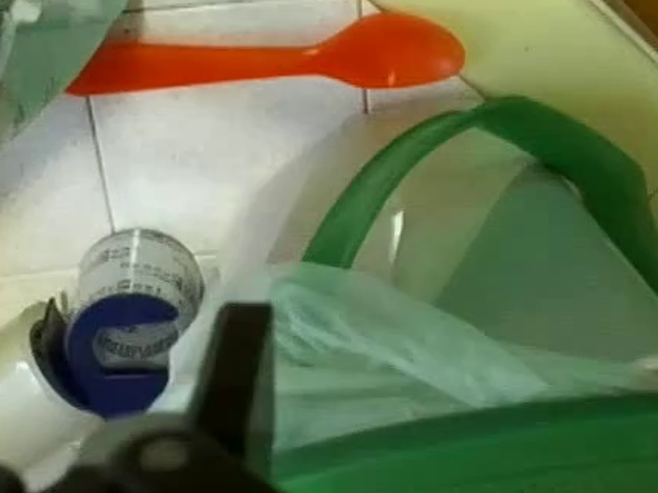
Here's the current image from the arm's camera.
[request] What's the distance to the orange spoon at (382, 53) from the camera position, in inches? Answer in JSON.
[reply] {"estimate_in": 16.8}
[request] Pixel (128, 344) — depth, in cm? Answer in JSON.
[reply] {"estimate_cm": 44.0}
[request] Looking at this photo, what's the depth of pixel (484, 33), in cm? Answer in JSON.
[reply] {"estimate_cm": 43.3}
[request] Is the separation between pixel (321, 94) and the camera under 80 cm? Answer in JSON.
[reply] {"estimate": true}
